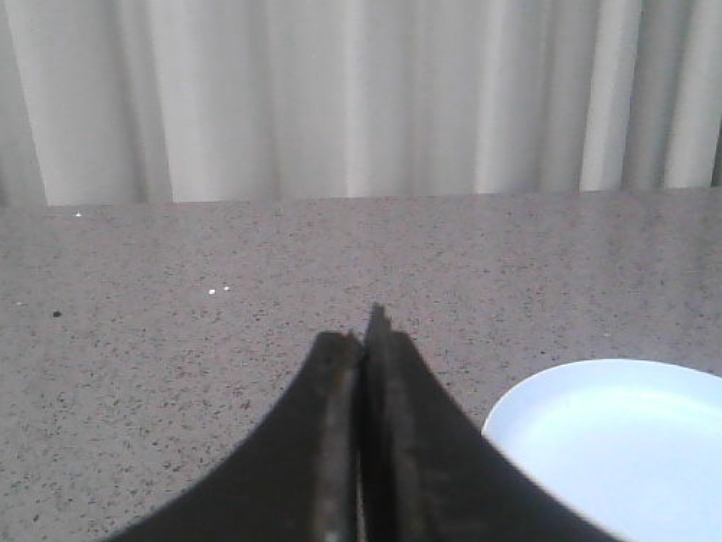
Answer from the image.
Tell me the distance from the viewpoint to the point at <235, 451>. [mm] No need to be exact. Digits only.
78

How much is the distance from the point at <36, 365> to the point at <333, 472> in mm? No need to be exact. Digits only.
469

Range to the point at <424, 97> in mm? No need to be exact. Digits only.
700

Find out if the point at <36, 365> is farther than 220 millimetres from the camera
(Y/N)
Y

